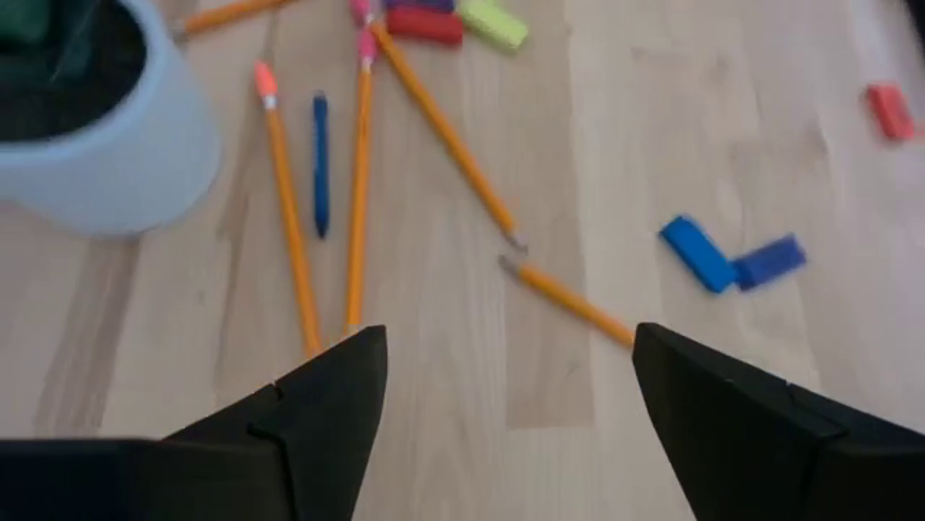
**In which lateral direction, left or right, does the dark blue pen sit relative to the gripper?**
Left

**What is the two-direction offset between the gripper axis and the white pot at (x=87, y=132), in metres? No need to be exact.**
0.16 m to the left, 0.04 m up

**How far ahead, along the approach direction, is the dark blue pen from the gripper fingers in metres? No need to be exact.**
0.16 m

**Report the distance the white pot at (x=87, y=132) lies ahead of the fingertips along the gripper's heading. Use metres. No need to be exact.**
0.09 m

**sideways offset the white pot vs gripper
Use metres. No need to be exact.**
0.16 m to the left

